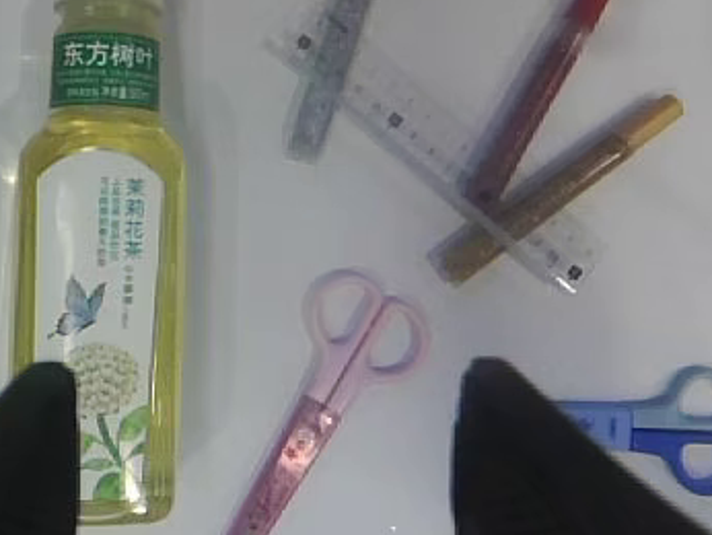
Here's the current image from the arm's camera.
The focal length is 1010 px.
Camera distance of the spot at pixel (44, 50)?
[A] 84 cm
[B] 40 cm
B
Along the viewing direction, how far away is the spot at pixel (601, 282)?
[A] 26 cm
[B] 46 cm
B
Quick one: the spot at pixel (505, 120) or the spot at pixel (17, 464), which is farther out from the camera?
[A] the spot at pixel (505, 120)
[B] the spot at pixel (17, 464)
A
